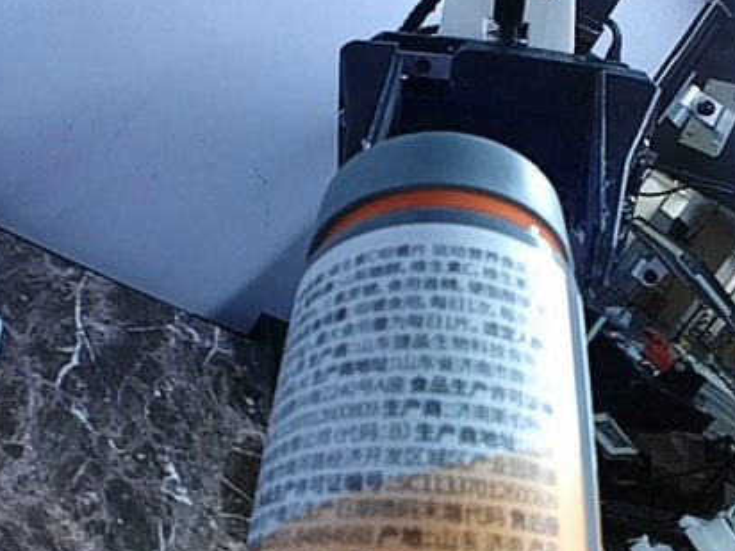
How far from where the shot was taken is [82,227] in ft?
2.260

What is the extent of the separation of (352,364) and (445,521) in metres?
0.025

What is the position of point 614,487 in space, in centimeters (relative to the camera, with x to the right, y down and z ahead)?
(125.2, 108.0, 281.6)

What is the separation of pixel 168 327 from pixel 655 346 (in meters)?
3.676

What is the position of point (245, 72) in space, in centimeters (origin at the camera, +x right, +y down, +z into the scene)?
(-13.8, -22.7, 65.3)

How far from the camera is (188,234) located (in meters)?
0.728

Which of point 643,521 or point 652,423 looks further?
point 652,423

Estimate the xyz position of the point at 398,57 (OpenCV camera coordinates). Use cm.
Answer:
(1.0, -7.1, 19.2)

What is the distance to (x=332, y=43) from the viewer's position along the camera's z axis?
658 millimetres

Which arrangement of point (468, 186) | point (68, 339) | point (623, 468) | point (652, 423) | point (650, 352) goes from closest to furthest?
1. point (468, 186)
2. point (68, 339)
3. point (623, 468)
4. point (652, 423)
5. point (650, 352)

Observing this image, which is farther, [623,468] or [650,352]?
[650,352]

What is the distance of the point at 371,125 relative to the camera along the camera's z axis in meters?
0.174

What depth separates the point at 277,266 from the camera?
2.542 feet

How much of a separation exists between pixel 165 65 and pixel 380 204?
614 mm

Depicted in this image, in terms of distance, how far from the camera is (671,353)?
142.11 inches

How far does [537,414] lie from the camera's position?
0.253 feet

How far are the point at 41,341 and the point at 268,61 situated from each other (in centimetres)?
38.1

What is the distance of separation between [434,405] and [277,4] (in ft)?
2.108

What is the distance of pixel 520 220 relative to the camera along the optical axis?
9.9 cm

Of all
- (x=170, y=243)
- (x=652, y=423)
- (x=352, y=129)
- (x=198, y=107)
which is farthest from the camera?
(x=652, y=423)

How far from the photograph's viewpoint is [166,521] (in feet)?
1.399

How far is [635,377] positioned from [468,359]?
3646 millimetres

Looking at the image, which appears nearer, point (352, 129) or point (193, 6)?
point (352, 129)
